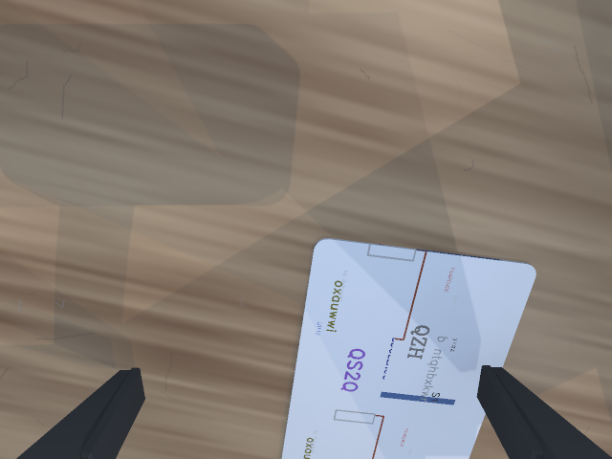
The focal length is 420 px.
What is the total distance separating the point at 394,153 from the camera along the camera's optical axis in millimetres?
92

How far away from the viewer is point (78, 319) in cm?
10.7

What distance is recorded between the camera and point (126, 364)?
0.368 feet

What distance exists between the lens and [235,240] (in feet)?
0.326

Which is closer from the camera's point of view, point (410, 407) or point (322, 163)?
point (322, 163)

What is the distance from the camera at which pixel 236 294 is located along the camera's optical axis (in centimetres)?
10.4

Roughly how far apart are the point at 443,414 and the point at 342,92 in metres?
0.090

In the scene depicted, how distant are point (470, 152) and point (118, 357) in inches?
3.98

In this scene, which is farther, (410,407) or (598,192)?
(410,407)

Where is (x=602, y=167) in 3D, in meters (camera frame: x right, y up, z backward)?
(0.065, 0.014, -0.093)

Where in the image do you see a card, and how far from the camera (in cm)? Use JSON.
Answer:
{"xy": [399, 350], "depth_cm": 10.9}

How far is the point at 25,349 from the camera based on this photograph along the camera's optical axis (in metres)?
0.110

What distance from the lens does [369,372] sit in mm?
112

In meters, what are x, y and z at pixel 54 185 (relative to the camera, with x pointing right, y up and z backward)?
(-0.056, 0.010, -0.095)

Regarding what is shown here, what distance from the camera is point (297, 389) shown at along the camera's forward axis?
114 mm

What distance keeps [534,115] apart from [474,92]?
0.046ft

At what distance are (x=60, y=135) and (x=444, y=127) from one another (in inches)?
3.24
